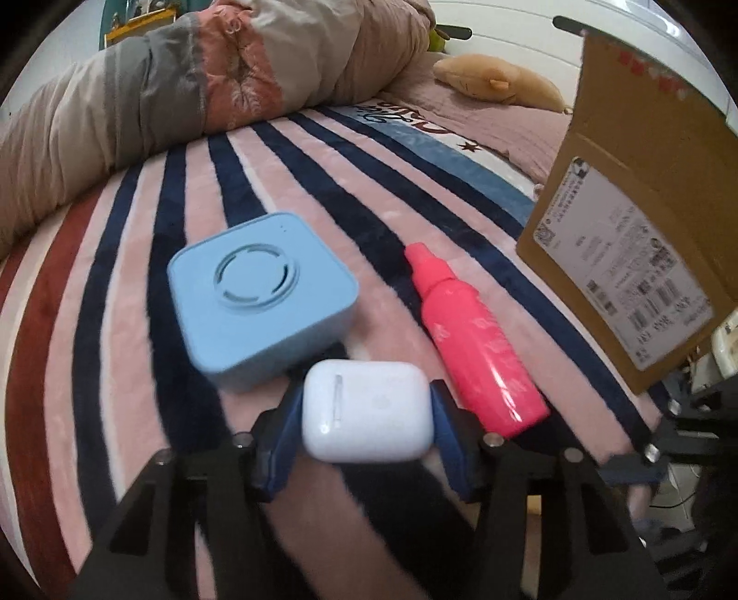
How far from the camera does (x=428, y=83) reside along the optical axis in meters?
0.416

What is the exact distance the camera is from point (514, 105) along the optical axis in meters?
0.324

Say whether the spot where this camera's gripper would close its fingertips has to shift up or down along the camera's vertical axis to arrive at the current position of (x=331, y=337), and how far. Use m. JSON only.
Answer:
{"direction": "up", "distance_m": 0.023}

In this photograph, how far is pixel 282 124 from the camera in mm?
357

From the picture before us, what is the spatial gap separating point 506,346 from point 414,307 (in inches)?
2.26

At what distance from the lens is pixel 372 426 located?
0.095 meters

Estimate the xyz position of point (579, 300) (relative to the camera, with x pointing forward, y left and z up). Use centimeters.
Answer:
(15.8, -14.8, 0.8)

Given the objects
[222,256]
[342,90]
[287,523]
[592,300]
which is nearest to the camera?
[287,523]

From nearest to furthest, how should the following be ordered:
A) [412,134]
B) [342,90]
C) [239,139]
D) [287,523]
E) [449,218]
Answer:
[287,523] → [449,218] → [239,139] → [412,134] → [342,90]

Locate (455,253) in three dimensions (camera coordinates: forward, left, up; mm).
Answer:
(186, -60, 41)

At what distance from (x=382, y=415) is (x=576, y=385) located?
0.120 meters

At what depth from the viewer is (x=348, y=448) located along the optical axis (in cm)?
9.2

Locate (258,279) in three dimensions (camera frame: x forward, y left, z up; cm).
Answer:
(12.0, 4.9, 1.5)

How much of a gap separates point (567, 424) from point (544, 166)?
0.311 meters

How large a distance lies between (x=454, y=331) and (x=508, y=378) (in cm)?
3.2

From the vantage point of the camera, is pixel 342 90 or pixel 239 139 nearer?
pixel 239 139

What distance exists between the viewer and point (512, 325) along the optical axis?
0.494 ft

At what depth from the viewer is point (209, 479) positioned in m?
0.056

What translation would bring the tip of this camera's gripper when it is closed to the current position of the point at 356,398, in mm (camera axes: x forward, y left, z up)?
(-29, 4, 3)

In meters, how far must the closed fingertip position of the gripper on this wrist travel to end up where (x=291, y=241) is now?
0.081

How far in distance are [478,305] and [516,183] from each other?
0.255m

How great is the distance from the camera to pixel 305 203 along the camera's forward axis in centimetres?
20.8

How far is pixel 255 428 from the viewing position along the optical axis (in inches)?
3.29

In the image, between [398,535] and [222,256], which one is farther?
[222,256]

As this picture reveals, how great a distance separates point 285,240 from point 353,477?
0.115 metres

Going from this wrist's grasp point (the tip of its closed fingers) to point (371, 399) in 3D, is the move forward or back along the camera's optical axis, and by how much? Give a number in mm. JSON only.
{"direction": "back", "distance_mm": 29}
